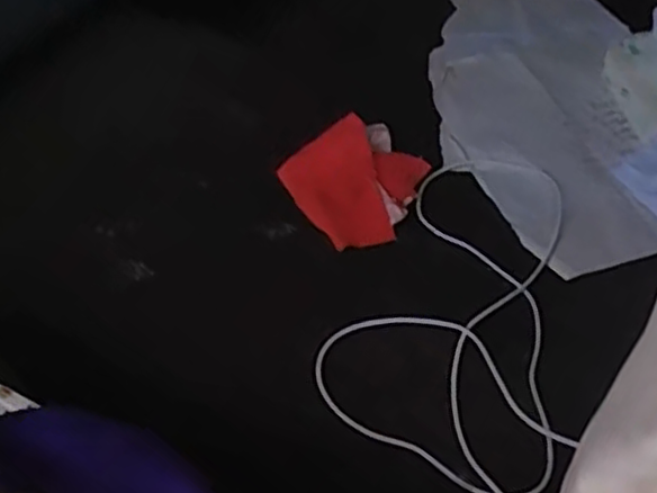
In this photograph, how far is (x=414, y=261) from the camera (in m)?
0.590

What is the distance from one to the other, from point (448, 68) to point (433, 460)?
0.409 meters

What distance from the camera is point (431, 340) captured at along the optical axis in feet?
1.743

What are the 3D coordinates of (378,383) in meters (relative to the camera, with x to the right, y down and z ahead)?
(0.035, 0.093, 0.523)

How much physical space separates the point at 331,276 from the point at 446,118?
198 millimetres

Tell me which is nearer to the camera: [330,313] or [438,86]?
[330,313]

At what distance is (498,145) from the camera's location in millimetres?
677

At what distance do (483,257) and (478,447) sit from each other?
161 mm

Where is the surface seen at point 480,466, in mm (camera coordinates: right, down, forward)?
(95, 136, 468)

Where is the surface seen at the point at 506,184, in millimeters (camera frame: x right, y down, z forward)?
(151, -53, 643)

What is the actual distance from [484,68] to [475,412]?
1.264 feet

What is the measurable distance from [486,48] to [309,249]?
31.2 centimetres

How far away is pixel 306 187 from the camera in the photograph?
0.624m

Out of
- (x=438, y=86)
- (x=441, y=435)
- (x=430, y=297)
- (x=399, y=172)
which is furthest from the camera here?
(x=438, y=86)

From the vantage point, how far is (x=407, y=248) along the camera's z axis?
595 millimetres

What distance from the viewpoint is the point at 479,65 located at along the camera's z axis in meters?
0.752

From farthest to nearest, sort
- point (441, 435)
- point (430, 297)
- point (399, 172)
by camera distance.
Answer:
point (399, 172) > point (430, 297) > point (441, 435)

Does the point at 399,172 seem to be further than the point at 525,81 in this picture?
No

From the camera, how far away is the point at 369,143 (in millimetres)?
640

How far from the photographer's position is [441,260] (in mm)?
585

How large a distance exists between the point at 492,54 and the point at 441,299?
0.310 metres

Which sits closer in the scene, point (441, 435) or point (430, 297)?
point (441, 435)

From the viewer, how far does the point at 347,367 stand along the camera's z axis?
530mm
